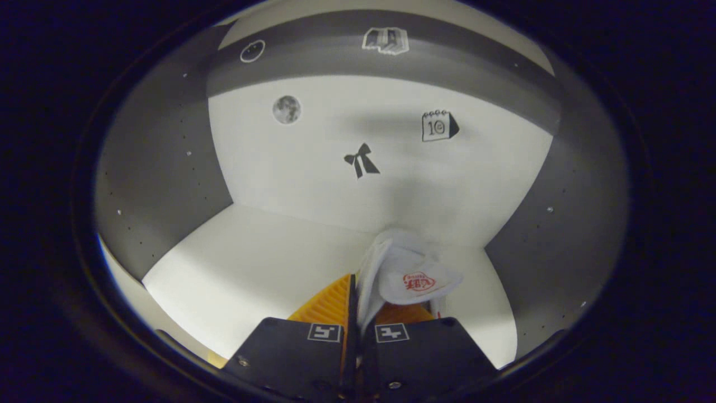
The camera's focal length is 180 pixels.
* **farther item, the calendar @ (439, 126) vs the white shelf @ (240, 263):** white shelf
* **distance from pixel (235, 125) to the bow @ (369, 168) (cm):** 20.7
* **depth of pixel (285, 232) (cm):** 26.2
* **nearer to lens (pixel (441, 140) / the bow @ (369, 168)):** pixel (441, 140)
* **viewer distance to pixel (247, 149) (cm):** 21.4
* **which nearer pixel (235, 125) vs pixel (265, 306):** pixel (265, 306)
